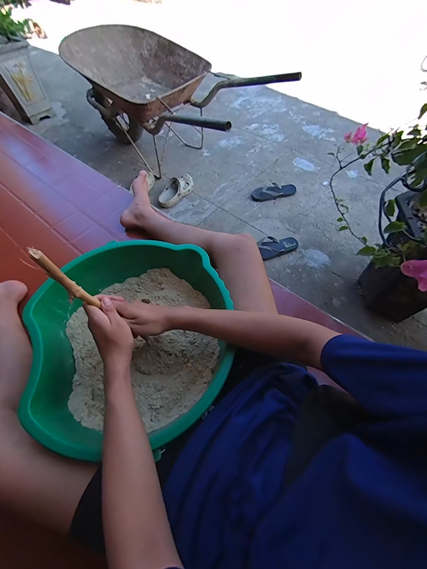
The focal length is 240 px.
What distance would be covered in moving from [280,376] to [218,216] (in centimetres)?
105.7

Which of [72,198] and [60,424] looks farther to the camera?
[72,198]

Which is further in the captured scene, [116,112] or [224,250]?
[116,112]

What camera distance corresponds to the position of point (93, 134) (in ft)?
6.252

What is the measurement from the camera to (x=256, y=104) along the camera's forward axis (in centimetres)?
206.3

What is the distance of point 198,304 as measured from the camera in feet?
2.081

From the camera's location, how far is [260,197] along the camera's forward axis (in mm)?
1383

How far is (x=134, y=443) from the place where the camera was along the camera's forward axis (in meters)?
0.356

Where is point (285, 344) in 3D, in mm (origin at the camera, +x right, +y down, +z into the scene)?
(122, 101, 411)

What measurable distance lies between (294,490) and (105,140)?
2260 mm

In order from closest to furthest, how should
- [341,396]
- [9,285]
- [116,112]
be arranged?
[341,396], [9,285], [116,112]

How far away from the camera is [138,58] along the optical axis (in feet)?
4.916

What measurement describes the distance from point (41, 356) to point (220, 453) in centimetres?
38.7

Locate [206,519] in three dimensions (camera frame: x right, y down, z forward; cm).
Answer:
(-1.0, 32.4, 33.6)

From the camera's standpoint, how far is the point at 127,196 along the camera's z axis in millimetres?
1037

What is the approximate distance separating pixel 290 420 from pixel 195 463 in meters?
0.166

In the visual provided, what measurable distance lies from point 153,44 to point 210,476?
6.736ft

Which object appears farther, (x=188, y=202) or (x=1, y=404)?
(x=188, y=202)

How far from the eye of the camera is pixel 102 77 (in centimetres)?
141.3

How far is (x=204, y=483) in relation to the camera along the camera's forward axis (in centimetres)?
36.6

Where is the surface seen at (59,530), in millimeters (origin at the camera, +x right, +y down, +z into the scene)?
(-251, 401, 397)

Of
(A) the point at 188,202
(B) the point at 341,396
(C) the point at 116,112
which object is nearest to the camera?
(B) the point at 341,396

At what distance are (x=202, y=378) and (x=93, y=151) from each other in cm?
192.4
